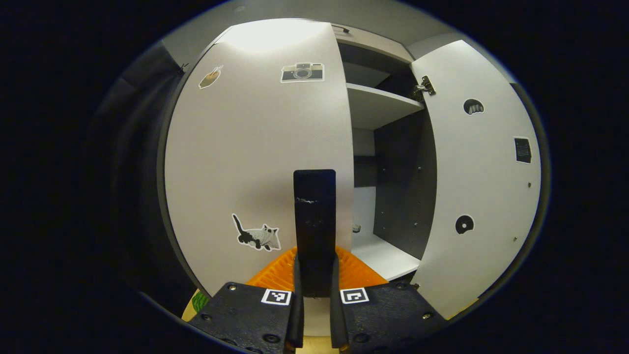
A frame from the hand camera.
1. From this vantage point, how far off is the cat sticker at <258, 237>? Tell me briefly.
The range from the camera to the cat sticker at <258, 237> is 149 millimetres.
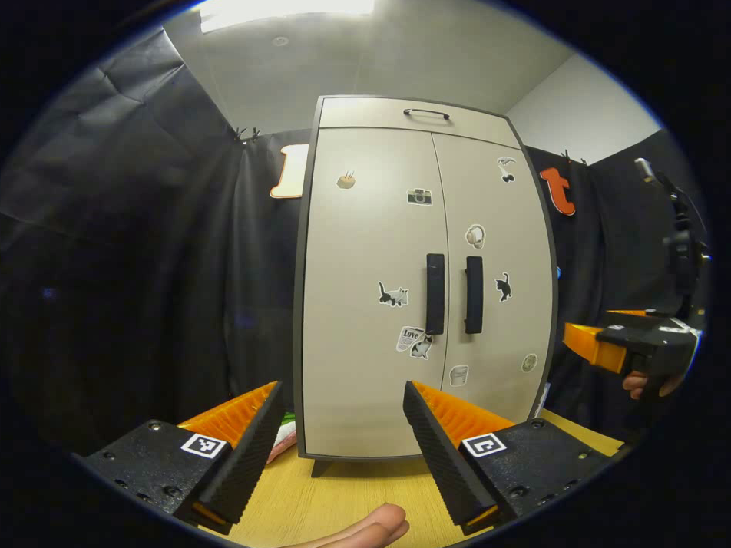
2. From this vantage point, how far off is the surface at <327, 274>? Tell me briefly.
The range from the camera to the surface at <327, 274> is 396 millimetres.
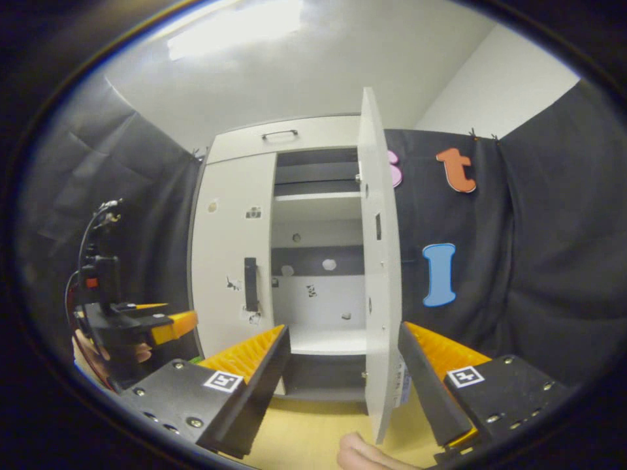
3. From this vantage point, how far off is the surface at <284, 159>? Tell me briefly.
The range from the camera to the surface at <284, 159> is 669 millimetres.
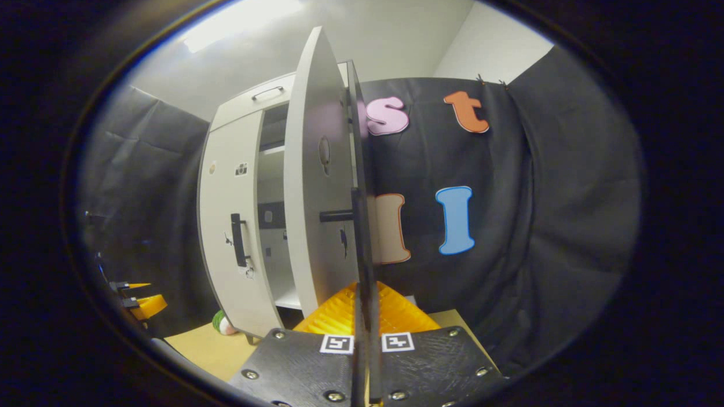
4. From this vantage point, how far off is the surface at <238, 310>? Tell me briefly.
The range from the camera to the surface at <238, 310> is 264 millimetres.
